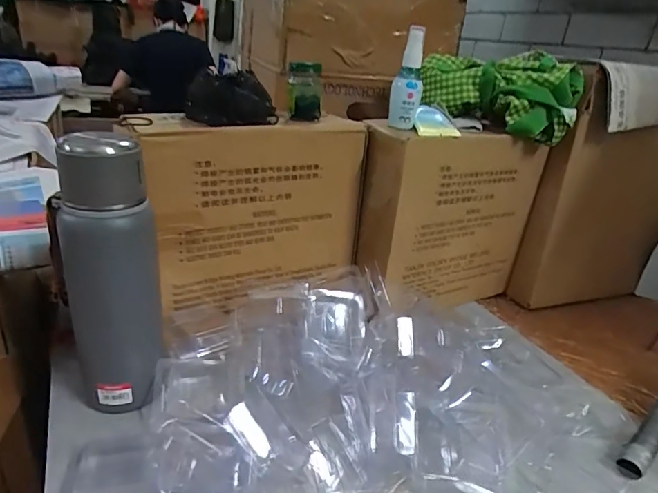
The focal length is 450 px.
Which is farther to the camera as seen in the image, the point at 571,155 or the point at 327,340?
the point at 571,155

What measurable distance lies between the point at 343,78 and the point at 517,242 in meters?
0.39

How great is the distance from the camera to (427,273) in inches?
26.07

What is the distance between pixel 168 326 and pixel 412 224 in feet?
1.09

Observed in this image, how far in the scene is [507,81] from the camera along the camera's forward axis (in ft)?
2.04

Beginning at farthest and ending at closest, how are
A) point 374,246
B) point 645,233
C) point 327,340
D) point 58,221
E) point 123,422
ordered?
point 645,233
point 374,246
point 327,340
point 123,422
point 58,221

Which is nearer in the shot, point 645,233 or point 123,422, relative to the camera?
point 123,422

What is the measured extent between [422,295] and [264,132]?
33.3 cm

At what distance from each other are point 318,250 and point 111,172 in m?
0.30

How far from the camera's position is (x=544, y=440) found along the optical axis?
0.48 metres

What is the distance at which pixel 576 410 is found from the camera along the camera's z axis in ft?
1.75

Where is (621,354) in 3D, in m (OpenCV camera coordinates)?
(0.437, 0.161, 0.674)

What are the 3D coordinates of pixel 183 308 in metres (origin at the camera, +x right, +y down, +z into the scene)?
(-0.177, 0.076, 0.551)

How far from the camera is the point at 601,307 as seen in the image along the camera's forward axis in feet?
2.63

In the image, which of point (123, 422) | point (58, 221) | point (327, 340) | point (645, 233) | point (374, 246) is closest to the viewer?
point (58, 221)

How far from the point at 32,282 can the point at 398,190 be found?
1.710ft

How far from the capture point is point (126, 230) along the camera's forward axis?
1.308 feet

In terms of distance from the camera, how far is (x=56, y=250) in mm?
420

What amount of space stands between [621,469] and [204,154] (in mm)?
537

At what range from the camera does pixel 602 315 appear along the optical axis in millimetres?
778

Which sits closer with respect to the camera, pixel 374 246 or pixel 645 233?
pixel 374 246

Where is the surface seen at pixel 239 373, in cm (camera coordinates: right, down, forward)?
(-10.2, 14.6, 51.7)

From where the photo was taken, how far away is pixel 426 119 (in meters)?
0.63
